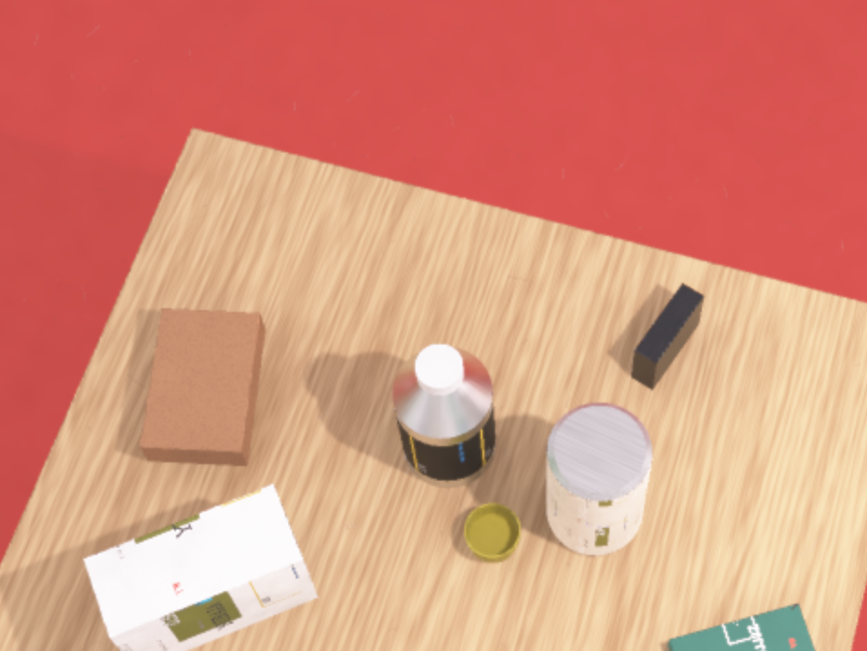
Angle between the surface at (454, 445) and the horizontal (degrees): 89 deg
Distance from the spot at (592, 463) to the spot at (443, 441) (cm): 10.4 centimeters
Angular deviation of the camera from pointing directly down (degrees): 25 deg
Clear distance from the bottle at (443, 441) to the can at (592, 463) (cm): 4.7 centimeters
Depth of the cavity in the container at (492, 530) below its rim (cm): 1.5 centimeters
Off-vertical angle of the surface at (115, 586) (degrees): 90 deg
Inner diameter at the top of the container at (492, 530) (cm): 3.6 centimeters
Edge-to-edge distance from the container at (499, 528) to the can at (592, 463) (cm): 2.0 centimeters
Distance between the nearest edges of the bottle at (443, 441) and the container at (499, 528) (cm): 2.5 centimeters
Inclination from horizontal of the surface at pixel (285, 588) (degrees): 90 deg
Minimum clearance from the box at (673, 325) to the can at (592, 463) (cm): 6.6 centimeters
